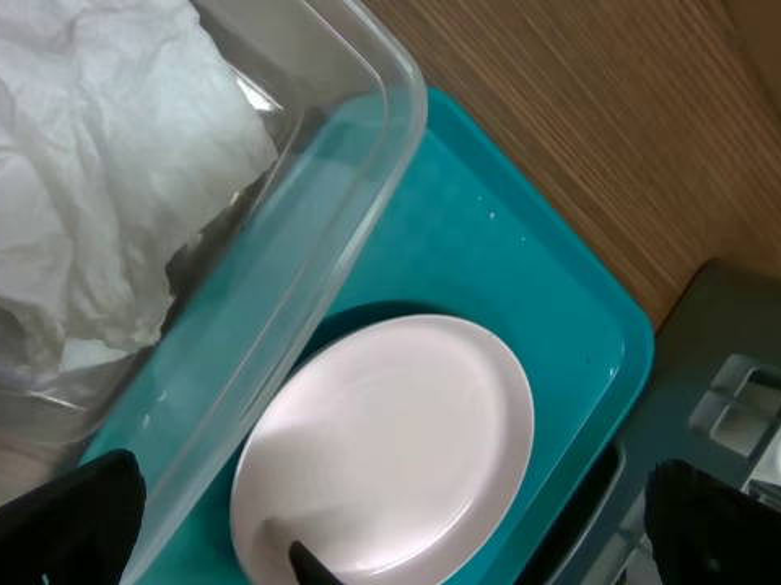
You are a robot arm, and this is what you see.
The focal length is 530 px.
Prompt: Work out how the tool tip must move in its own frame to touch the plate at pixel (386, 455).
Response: 6 millimetres left, 148 millimetres down, 164 millimetres forward

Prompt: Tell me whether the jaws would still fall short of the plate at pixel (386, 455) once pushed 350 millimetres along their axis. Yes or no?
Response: no

